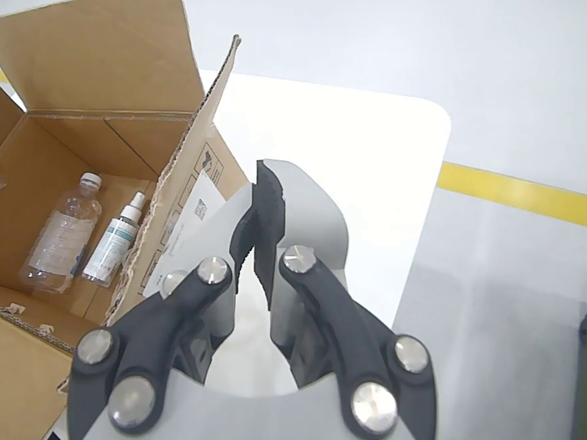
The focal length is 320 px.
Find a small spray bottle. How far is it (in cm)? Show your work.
Position in the image: (121, 230)
Opposite edges: (94, 282), (142, 192)
Apparent size = √((142 - 94)² + (282 - 192)²) = 102 px
Actual size ≈ 13.9 cm
Depth = focal length × actual size / apparent size = 320 × 13.9 / 102 = 43.6 cm
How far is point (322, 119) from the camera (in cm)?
47.9
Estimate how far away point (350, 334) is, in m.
0.070
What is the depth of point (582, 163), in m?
0.917
